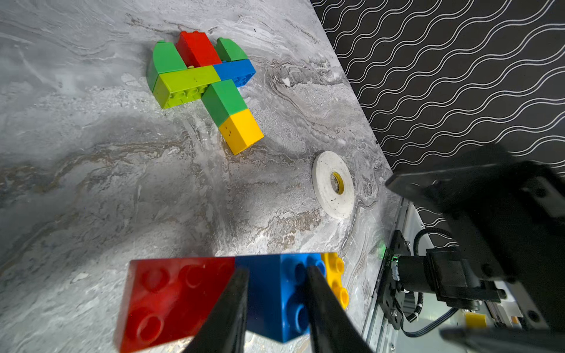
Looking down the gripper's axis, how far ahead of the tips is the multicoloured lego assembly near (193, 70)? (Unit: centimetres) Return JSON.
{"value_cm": 16.3}

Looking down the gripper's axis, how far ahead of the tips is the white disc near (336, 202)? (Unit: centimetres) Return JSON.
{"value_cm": 21.9}

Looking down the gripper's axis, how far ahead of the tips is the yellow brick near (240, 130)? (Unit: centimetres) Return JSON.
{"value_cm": 15.6}

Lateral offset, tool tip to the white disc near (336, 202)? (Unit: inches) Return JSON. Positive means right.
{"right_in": 4.0}

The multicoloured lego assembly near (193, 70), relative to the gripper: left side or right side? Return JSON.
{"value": "left"}

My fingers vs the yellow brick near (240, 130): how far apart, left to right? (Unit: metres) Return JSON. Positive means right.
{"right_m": -0.043}

